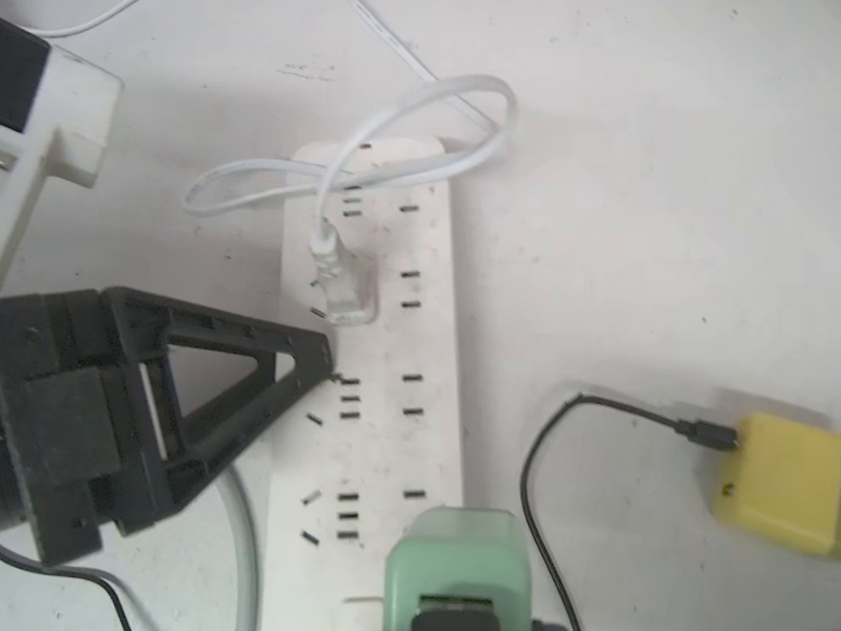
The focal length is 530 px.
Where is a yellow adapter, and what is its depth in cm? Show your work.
Pixel: (797, 496)
Edge pixels: (782, 546), (819, 429)
Size in the image = √((819 - 782)² + (546 - 429)²) = 123 px
Physical size ≈ 4.2 cm
Distance from the camera = focal length · physical size / size in the image = 530 · 4.2 / 123 = 18.1 cm
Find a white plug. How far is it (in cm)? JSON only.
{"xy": [346, 293], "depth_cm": 22.2}
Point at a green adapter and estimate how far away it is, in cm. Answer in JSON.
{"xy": [450, 565], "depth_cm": 8.3}
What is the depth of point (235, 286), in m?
0.26
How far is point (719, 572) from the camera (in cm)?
20.3
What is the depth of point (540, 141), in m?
0.26
